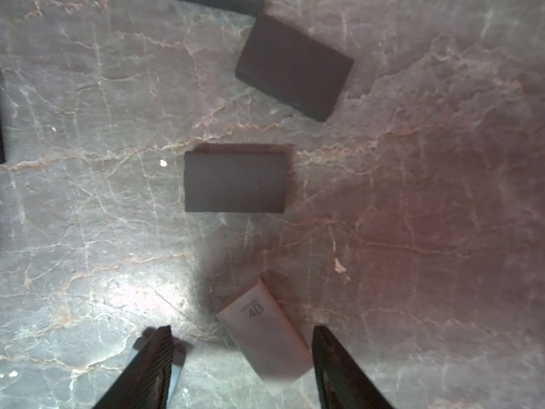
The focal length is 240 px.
i need the depth for the pale eraser near x=262, y=337 -> 10.9 cm
i need the depth for the worktop near x=463, y=218 -> 12.6 cm
i need the depth for point x=427, y=132 -> 12.1 cm
i need the depth for point x=359, y=359 -> 12.5 cm
